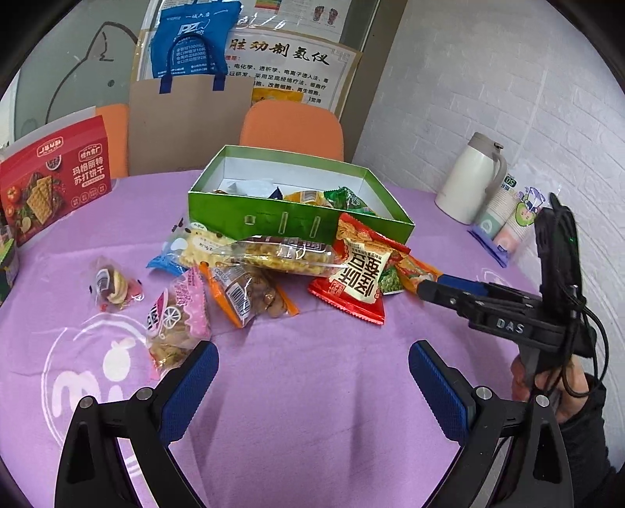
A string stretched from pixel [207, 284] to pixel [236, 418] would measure 13.4 centimeters.
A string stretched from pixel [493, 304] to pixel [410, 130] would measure 89.7 centimeters.
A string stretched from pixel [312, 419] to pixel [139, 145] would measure 85.9 centimeters.
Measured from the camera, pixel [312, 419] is 15.9 centimeters away.
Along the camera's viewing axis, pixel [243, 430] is 14.1 centimeters out.
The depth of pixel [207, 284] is 22.5 centimeters.
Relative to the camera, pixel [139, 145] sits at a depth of 54.1 centimeters.
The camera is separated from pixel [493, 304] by 13.6 centimeters.
